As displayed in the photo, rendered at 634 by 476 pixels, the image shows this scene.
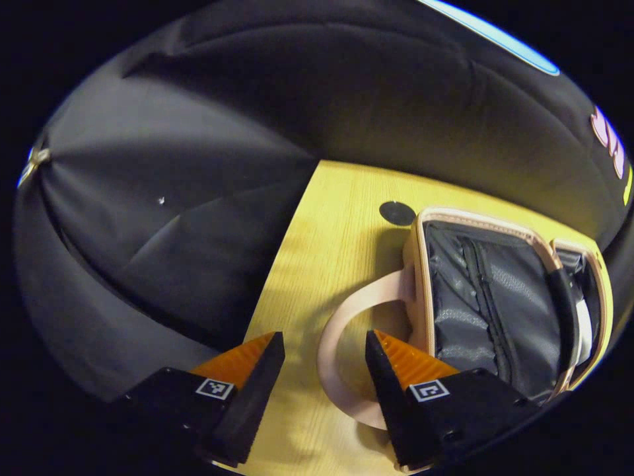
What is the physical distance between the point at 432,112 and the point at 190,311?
0.533 m

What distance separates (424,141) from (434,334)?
0.301 meters

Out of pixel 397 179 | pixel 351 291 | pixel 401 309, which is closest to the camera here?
pixel 401 309

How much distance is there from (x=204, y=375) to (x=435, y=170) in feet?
1.421

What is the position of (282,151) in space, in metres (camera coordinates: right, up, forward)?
(-0.061, 0.165, 0.333)

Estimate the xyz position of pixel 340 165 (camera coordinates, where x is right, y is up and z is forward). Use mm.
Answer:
(41, 152, 375)

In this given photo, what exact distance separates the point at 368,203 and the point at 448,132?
18.2 cm

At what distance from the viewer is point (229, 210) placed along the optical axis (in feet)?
1.165

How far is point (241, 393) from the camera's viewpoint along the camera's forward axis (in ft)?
0.203

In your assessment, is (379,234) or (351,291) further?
(379,234)

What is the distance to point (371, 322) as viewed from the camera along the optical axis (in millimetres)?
181

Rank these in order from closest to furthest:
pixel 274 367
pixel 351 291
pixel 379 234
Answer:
pixel 274 367, pixel 351 291, pixel 379 234

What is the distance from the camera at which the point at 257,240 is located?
37.6cm

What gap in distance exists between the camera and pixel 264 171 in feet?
1.138

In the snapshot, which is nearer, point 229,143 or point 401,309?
point 401,309

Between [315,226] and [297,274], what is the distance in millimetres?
82

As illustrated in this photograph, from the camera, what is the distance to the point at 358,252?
0.249 metres

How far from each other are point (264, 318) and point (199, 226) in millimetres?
233

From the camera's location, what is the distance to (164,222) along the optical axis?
285mm

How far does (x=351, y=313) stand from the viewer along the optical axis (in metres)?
0.158

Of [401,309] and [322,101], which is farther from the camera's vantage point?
[322,101]

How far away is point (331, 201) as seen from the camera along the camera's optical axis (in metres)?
0.313

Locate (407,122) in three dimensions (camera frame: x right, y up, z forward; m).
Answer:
(0.123, 0.187, 0.242)
